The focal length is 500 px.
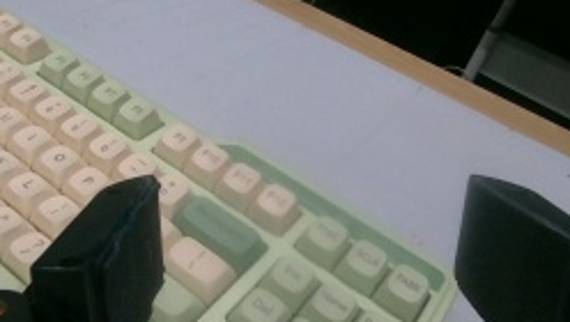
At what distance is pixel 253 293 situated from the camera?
183 millimetres

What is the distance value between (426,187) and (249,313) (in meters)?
0.18

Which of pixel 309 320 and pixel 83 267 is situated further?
pixel 309 320

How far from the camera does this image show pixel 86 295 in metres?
0.07

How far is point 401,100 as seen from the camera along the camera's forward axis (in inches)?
15.83

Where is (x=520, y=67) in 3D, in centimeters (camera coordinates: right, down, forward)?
(71.8, -28.1, 156.7)

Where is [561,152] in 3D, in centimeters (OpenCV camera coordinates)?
(22.4, -0.6, 41.2)

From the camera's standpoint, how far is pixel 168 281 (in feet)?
0.59

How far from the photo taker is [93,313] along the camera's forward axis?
2.63 inches

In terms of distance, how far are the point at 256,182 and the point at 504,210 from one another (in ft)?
0.47

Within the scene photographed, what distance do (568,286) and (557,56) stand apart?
5.433ft

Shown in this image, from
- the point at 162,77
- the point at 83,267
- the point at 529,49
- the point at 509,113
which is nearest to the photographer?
the point at 83,267

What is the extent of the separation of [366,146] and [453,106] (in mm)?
115

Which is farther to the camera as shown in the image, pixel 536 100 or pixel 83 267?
pixel 536 100

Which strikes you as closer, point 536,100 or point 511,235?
point 511,235

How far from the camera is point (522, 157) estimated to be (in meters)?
0.38

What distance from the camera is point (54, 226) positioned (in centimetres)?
18.9

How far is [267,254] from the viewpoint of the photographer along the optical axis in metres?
0.21

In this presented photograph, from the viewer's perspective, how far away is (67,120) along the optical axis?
23.2 cm

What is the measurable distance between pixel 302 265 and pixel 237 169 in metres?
0.06

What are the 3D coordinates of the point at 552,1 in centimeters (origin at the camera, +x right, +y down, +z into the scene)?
(75.3, -44.8, 146.0)

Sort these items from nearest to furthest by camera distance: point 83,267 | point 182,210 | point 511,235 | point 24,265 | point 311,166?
point 83,267
point 511,235
point 24,265
point 182,210
point 311,166

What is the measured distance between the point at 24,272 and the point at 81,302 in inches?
4.97
